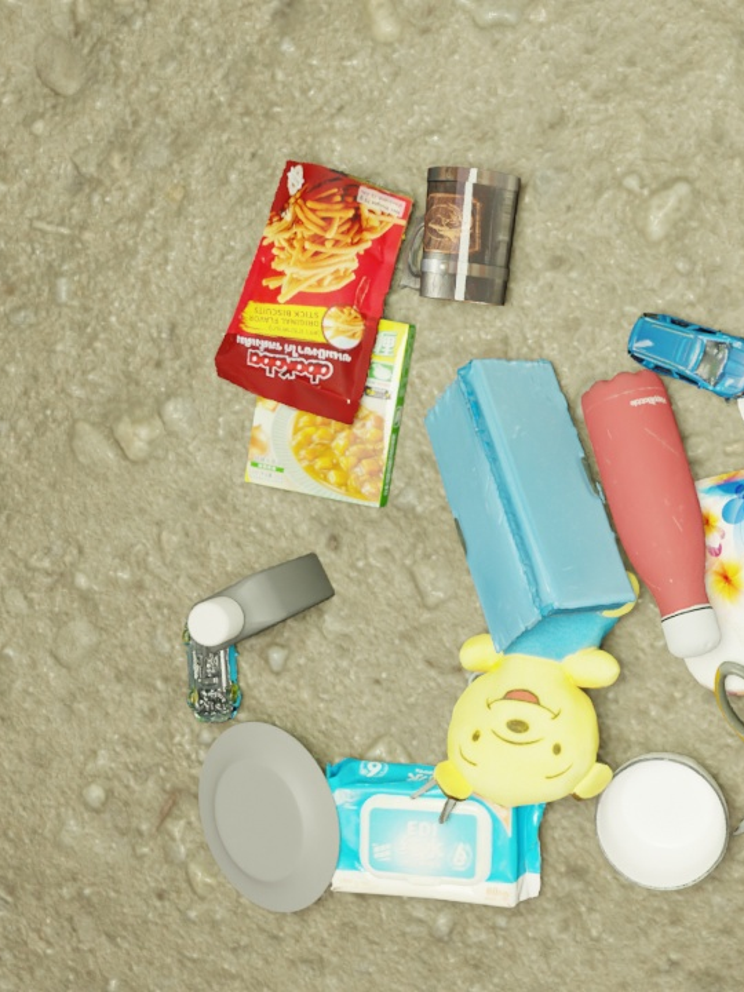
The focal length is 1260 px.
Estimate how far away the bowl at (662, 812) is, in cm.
109.5
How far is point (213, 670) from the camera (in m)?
1.171
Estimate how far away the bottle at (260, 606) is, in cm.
109.7
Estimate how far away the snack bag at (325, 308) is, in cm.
111.0
